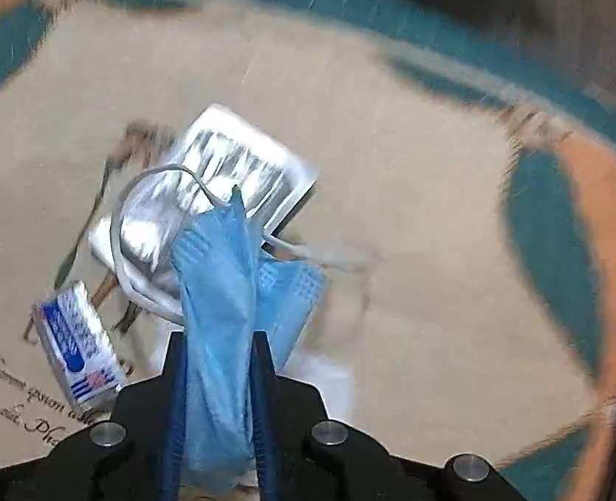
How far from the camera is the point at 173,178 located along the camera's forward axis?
0.207m

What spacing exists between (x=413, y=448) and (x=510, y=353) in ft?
0.219

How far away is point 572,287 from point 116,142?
0.857 feet

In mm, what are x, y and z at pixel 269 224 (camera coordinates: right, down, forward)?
(-18, -12, 211)

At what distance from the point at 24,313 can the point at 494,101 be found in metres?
0.285

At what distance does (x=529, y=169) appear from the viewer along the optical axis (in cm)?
24.1

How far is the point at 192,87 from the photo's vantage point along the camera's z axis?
0.236 metres

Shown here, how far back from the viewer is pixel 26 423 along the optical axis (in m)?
0.169

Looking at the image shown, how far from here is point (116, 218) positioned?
203 mm

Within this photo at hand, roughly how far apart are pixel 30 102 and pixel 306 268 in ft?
0.668

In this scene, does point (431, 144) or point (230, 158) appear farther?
point (431, 144)

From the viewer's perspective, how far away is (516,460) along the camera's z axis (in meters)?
0.189

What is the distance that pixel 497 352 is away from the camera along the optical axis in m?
0.207

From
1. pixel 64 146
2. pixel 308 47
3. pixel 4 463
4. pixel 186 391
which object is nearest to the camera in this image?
pixel 186 391

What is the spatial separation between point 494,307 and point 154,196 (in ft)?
0.575

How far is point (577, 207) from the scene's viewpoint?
23.8cm

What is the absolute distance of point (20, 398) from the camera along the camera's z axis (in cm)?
17.3

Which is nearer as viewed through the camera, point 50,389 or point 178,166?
point 50,389

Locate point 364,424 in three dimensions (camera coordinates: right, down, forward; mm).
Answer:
(28, 77, 192)

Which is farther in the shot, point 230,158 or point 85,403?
point 230,158

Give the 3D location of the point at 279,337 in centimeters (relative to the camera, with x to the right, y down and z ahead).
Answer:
(-0.8, 2.4, 12.3)

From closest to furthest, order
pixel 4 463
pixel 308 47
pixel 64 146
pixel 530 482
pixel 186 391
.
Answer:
1. pixel 186 391
2. pixel 4 463
3. pixel 530 482
4. pixel 64 146
5. pixel 308 47

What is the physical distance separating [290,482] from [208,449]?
0.040m
